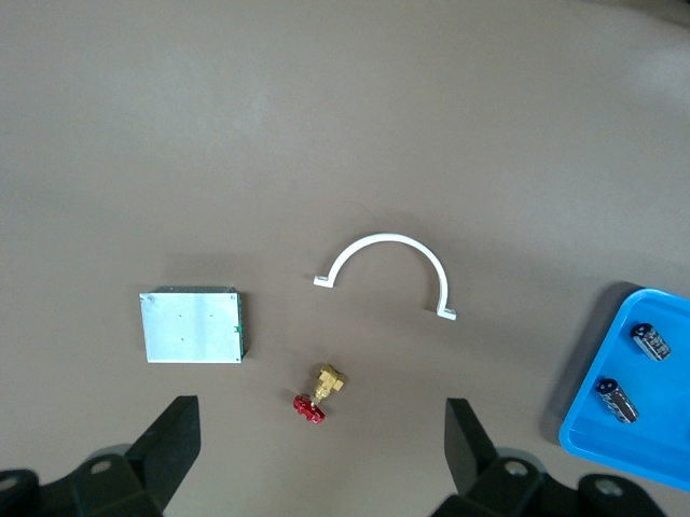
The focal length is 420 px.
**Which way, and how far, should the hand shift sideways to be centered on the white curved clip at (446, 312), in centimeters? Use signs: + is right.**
+14

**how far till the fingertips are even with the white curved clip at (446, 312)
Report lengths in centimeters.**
40

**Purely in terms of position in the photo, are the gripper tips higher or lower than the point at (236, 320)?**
lower

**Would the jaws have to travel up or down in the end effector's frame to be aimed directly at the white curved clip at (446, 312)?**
down

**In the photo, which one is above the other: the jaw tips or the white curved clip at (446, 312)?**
the white curved clip at (446, 312)

